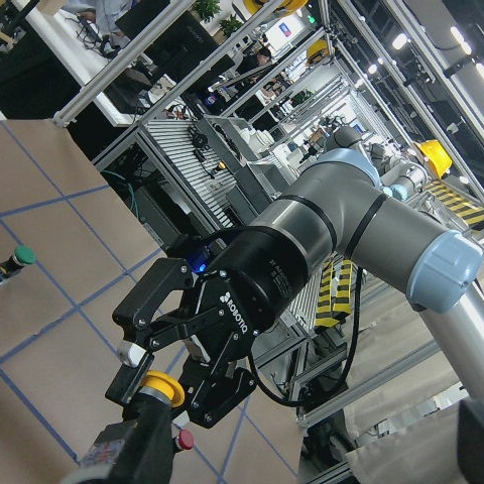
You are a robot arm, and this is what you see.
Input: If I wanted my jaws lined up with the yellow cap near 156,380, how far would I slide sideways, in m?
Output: 0.104 left
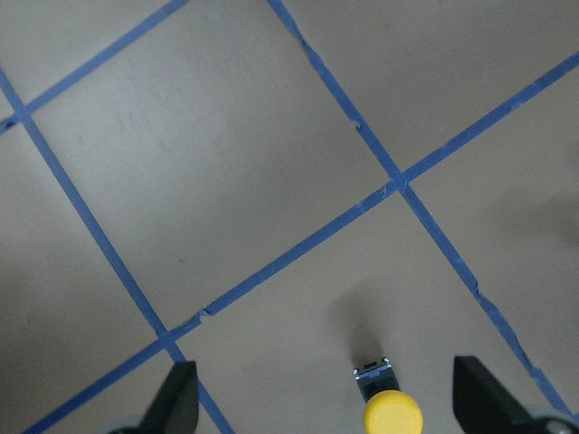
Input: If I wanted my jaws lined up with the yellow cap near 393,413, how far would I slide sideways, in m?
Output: 0.055 right
